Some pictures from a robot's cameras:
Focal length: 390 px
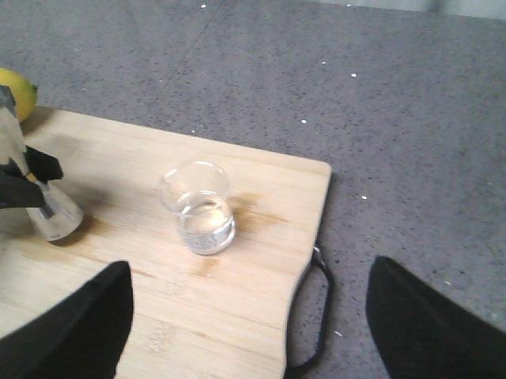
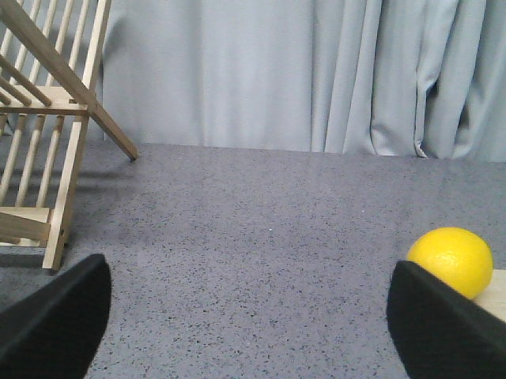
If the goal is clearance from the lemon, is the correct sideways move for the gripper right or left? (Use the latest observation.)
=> left
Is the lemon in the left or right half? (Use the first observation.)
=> left
